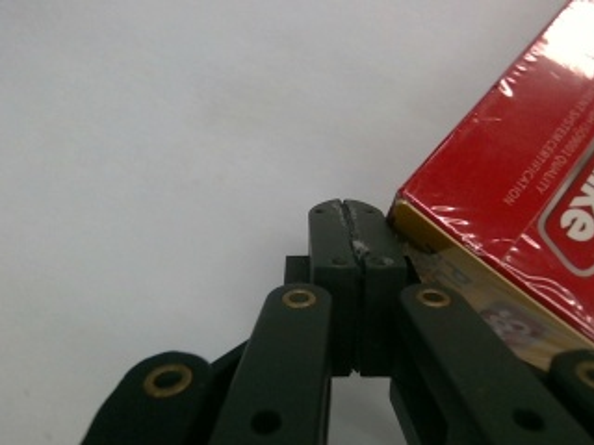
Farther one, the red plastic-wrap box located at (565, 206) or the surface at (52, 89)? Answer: The surface at (52, 89).
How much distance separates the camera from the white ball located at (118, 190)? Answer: Not visible.
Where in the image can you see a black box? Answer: No black box visible.
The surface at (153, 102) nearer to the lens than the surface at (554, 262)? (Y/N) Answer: N.
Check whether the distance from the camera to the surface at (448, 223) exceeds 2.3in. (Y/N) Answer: Y.
